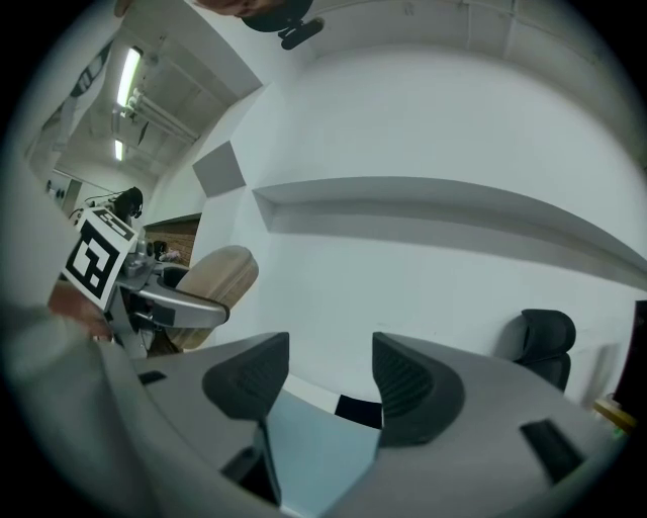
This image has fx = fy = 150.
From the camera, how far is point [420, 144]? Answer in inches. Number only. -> 15.2
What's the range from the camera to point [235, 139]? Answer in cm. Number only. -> 48.4
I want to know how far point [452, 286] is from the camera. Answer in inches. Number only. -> 16.7
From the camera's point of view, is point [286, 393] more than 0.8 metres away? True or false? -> false
